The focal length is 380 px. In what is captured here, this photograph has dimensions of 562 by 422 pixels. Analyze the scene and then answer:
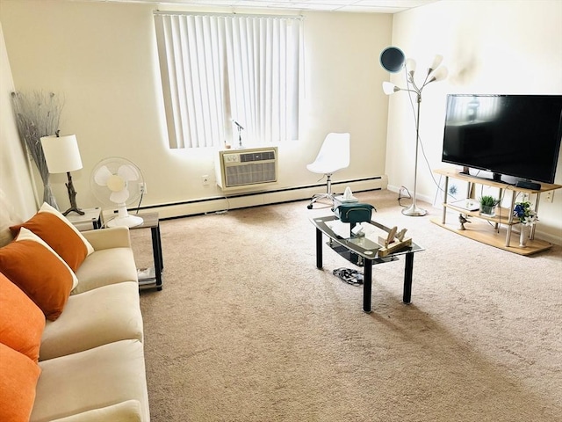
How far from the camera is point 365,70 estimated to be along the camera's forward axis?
511 centimetres

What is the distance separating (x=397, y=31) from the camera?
4977mm

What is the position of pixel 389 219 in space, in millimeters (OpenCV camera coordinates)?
(1207, 93, 4266)

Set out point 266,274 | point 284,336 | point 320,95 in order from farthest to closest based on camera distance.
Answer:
point 320,95 → point 266,274 → point 284,336

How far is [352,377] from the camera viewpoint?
6.37ft

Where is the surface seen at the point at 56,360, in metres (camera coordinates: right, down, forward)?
(-0.87, 0.58, 1.48)

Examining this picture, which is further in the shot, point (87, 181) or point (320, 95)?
point (320, 95)

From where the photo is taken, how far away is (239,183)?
4.57 metres

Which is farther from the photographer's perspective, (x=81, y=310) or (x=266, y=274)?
(x=266, y=274)

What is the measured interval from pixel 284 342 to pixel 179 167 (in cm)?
292

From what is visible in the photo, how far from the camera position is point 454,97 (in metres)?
3.86

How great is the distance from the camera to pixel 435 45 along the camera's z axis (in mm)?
4391

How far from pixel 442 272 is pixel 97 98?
377 cm

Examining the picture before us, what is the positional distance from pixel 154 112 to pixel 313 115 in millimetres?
1980

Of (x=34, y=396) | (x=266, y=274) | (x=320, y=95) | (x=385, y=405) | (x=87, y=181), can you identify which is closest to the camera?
(x=34, y=396)

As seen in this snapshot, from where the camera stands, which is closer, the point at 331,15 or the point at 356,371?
the point at 356,371

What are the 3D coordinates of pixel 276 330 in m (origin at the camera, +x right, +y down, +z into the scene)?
(-0.03, 0.73, 2.35)

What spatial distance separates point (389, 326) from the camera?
7.72ft

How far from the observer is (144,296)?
9.17ft

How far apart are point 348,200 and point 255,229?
150 cm

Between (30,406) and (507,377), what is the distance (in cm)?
205

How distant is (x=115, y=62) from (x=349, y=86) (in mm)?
2859

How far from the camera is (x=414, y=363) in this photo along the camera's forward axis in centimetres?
203
